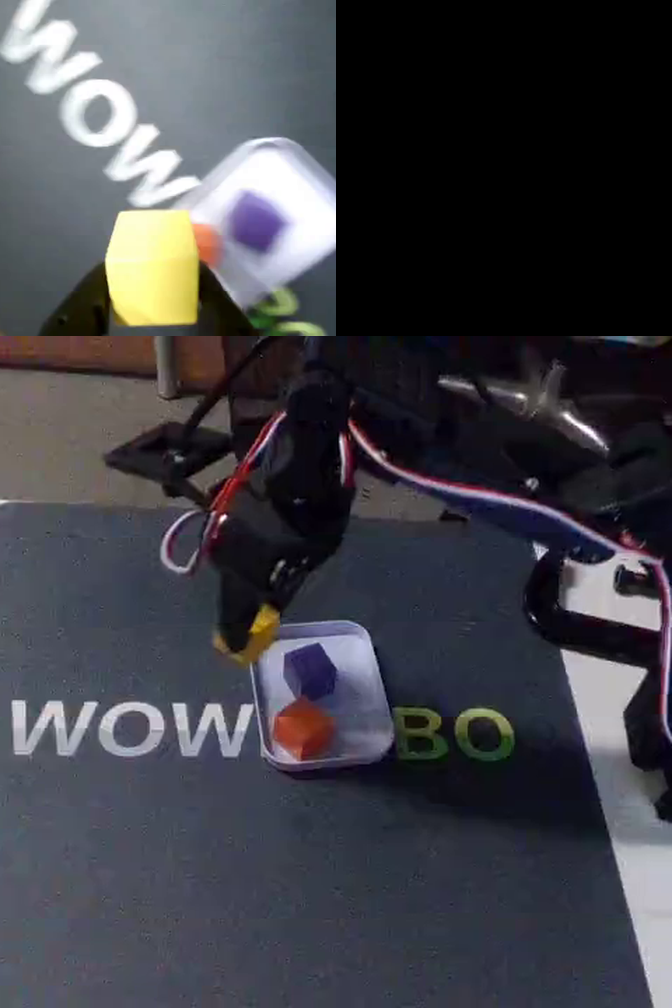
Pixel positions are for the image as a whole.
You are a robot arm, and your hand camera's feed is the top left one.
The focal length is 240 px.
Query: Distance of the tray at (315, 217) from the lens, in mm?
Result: That's 182 mm.
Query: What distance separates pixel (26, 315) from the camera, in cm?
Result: It's about 22.9 cm away.
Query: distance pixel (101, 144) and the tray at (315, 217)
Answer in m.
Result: It's about 0.166 m.
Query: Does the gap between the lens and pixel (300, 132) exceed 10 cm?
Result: Yes.
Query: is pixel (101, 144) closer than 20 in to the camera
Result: Yes.
